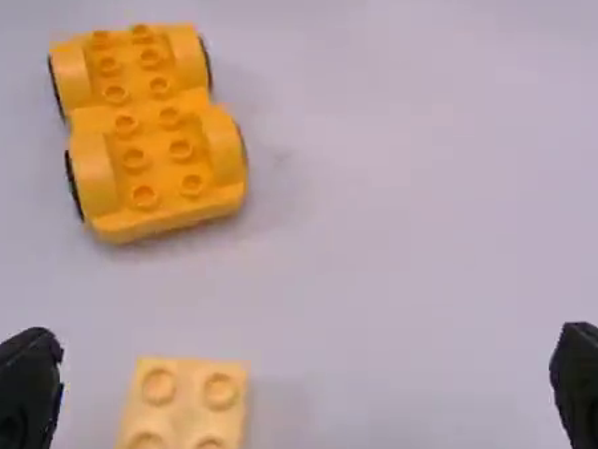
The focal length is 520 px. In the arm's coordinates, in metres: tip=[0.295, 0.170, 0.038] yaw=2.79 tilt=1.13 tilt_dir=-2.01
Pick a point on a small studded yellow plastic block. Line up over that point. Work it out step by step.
Small studded yellow plastic block: at (182, 425)
Spot straight below the gripper: (265, 442)
Error right in the picture ≈ -0.024 m
Error up in the picture ≈ -0.001 m
Picture right, in the arm's axes = (cos(yaw), sin(yaw)) = (cos(2.79), sin(2.79)) = (-0.939, 0.344)
Picture up, in the arm's axes = (-sin(yaw), cos(yaw)) = (-0.344, -0.939)
Move = error right * picture right + error up * picture up = -0.024 * (-0.939, 0.344) + (-0.001) * (-0.344, -0.939) = (0.023, -0.007) m
Goal = tip + move = (0.295, 0.170) + (0.023, -0.007) = (0.318, 0.163) m
Length of the move = sqrt(0.023^2 + (-0.007)^2) = 0.024 m
Lined up to begin with (within 0.02 m)? 0.024 >= 0.02, so no
